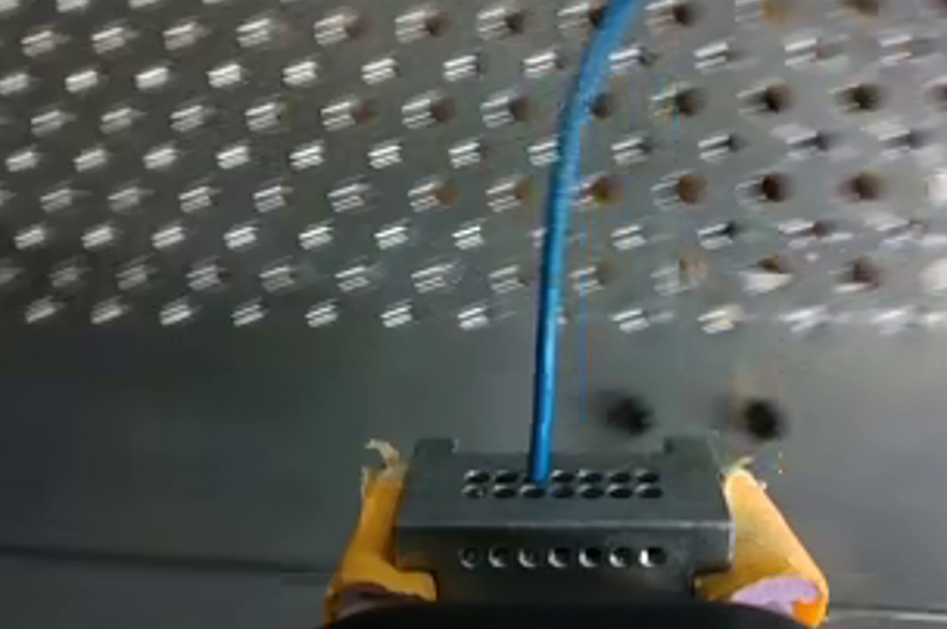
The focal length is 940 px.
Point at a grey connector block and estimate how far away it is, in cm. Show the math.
Location: (609, 534)
Endpoints: (397, 520), (727, 520)
Size in the image = 727 − 397 = 330 px
Actual size ≈ 4.2 cm
Distance from the camera = focal length × actual size / size in the image = 940 × 4.2 / 330 = 12.0 cm
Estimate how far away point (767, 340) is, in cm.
22.0
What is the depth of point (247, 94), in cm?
23.4
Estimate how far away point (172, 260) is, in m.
0.243
